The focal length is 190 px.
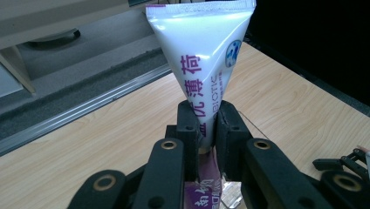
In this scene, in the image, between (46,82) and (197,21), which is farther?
(46,82)

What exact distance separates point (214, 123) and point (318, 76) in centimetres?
139.6

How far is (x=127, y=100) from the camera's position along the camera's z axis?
0.44 meters

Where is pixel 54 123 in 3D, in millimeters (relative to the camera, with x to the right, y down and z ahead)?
(-751, 107, 1081)

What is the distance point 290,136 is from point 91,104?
3.698 ft

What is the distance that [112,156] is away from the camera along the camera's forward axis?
1.165 feet

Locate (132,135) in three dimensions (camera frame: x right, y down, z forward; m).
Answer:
(-0.105, 0.062, 0.383)

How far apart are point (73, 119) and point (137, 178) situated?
1212 mm

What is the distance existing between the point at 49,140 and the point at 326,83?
1.45 meters

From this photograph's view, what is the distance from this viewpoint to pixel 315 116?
1.379ft

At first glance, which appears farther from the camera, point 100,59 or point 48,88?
point 100,59

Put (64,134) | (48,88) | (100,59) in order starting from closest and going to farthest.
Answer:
(64,134)
(48,88)
(100,59)

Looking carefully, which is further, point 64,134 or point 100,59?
point 100,59

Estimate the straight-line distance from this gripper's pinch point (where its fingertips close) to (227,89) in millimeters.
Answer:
370

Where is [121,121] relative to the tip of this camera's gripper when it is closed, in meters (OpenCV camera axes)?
(-0.145, 0.028, 0.290)

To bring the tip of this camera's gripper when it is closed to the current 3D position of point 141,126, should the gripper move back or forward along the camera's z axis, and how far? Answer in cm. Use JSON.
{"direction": "forward", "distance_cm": 28.3}

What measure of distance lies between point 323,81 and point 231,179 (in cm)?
142.8

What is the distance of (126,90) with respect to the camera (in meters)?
1.26

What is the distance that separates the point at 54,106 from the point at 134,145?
1064 mm

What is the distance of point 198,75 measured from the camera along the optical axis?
81mm

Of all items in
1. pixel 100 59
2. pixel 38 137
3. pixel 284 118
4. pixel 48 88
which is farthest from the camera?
pixel 100 59

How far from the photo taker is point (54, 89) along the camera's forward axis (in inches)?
49.31

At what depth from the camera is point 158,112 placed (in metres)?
0.42

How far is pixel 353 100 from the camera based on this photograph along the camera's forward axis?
1155mm

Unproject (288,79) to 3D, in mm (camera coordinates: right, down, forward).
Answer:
(269, -65, 492)

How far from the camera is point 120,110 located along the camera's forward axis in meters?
0.42

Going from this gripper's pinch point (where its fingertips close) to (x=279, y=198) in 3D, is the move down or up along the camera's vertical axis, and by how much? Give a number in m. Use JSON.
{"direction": "down", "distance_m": 0.017}
